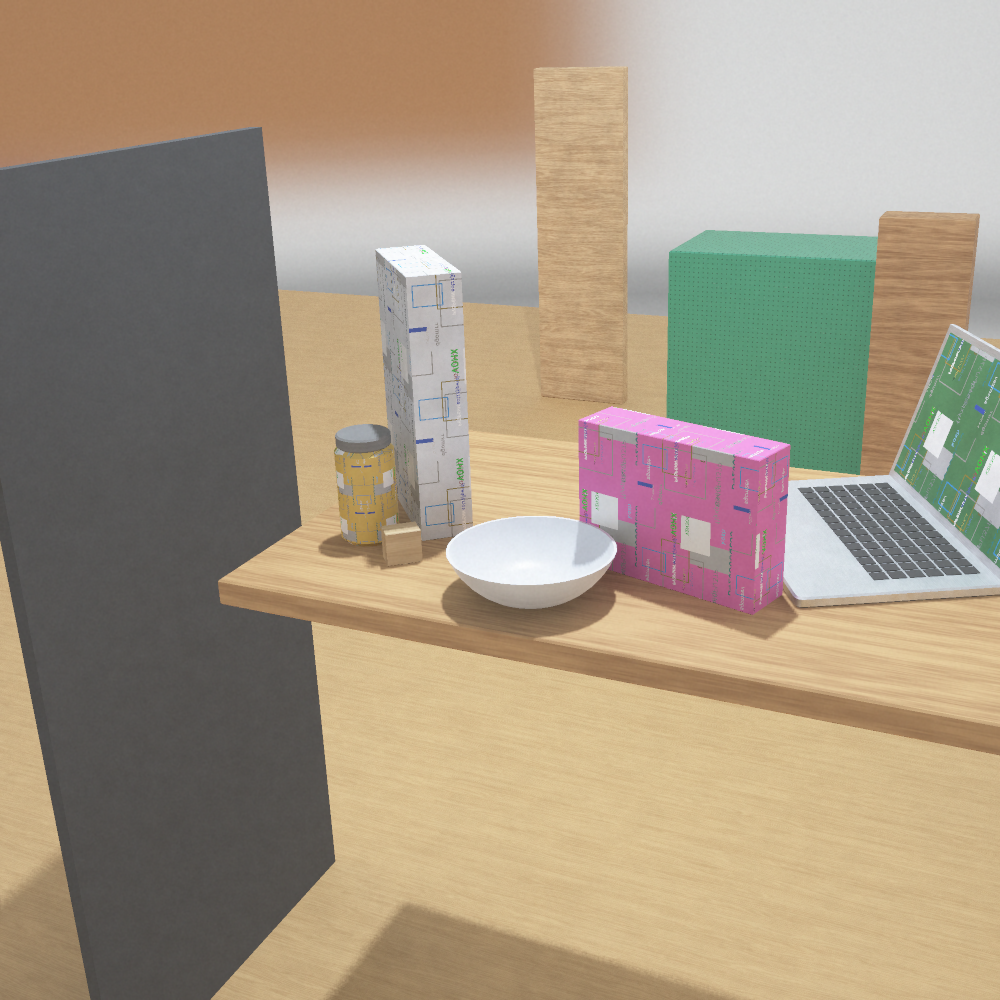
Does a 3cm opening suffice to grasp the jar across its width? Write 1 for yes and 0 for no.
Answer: 0
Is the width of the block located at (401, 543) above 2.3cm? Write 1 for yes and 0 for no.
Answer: 1
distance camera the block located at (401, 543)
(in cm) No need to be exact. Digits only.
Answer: 137
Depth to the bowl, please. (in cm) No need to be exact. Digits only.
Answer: 135
